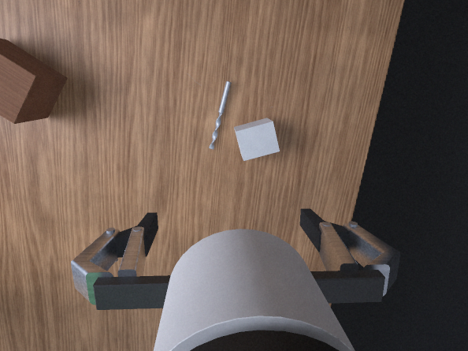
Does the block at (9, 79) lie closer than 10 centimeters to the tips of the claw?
no
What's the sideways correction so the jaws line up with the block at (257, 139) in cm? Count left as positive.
-3.9
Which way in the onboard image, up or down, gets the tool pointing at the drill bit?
up
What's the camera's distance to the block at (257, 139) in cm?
29.8
